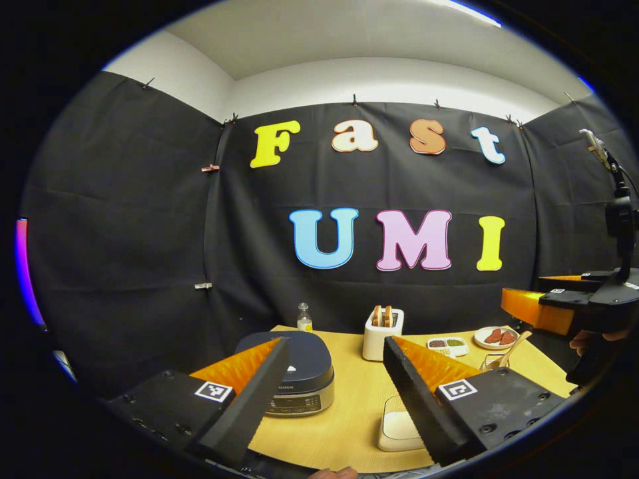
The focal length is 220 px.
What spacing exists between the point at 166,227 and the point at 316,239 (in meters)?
0.760

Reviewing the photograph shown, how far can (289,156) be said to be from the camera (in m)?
1.090

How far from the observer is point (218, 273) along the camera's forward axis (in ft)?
3.559

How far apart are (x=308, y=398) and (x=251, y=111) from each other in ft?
5.641

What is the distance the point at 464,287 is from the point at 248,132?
1.573m

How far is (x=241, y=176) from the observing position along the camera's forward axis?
3.694 ft

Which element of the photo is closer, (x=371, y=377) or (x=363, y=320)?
(x=371, y=377)

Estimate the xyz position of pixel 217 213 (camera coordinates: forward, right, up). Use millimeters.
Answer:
(1123, -586, 169)

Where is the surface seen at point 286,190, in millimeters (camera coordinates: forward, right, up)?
(1068, -173, 287)

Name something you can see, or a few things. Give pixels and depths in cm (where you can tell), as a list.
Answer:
- clear chopstick holder [494, 362]
- white toaster [383, 332]
- dark rice cooker [301, 372]: 33.4 cm
- small bottle [305, 319]: 85.2 cm
- wooden spoon [519, 340]

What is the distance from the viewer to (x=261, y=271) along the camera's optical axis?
1023mm

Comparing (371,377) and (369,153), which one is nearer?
(371,377)

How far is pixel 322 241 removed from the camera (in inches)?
39.49

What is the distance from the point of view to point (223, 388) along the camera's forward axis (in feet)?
0.214

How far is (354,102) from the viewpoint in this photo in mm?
1025

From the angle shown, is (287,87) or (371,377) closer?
(371,377)

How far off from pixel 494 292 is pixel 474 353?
1.273 ft

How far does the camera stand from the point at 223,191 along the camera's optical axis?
1.139 meters
